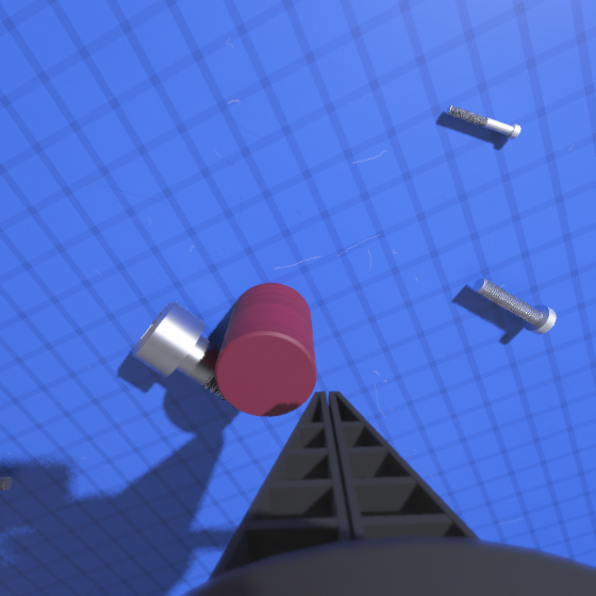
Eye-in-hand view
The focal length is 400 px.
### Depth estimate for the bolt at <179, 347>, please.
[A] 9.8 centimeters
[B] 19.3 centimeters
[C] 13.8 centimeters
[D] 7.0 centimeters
C

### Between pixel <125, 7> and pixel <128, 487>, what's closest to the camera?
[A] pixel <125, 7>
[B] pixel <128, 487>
A

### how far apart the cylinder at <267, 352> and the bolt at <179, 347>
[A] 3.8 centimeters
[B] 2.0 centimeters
A

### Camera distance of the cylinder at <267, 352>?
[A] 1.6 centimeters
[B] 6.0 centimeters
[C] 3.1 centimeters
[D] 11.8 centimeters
D

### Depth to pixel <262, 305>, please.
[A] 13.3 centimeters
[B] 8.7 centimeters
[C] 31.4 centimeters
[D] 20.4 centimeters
A

